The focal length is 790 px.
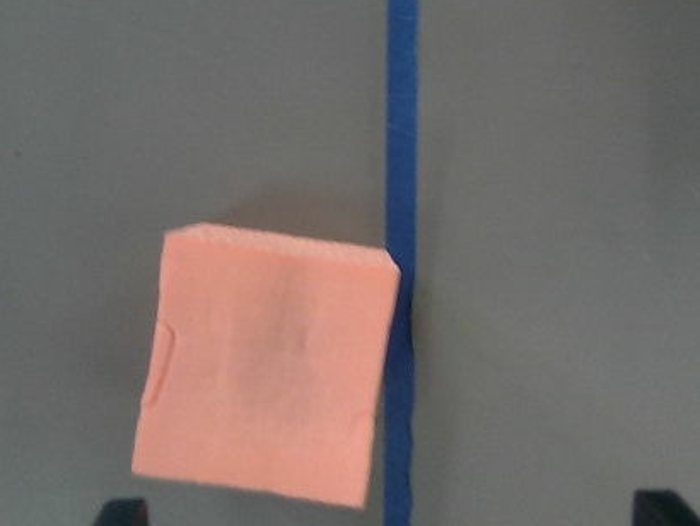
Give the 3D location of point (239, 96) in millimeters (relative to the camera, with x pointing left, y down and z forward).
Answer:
(35, -52, 247)

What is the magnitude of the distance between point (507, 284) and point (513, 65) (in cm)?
6.9

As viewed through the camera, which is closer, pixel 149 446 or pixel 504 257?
pixel 149 446

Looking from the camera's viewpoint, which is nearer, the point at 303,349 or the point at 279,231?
the point at 303,349

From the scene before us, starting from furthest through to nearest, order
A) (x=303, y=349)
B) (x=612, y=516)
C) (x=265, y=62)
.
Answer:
(x=612, y=516) > (x=265, y=62) > (x=303, y=349)

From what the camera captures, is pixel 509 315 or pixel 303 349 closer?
pixel 303 349

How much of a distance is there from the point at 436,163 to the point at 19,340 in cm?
14.6

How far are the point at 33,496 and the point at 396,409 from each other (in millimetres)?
124

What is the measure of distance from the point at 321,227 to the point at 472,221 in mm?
48

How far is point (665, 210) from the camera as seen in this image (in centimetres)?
25.6

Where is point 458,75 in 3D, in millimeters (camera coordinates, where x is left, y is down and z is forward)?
(-34, -59, 248)

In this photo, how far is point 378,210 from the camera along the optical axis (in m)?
0.253

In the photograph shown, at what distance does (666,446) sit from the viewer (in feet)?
0.875

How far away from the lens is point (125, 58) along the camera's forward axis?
244 millimetres

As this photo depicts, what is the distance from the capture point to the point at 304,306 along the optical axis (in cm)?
19.6

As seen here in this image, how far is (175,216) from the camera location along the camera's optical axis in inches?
9.89

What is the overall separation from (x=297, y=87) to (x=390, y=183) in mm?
42

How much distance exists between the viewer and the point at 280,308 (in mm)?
196

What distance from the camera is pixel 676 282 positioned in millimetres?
259

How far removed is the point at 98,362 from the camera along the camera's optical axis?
257 mm

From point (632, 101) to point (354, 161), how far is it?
3.53 inches

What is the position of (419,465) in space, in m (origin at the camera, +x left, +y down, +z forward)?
(-0.023, 0.066, 0.265)

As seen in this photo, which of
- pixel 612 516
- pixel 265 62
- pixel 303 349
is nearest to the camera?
pixel 303 349
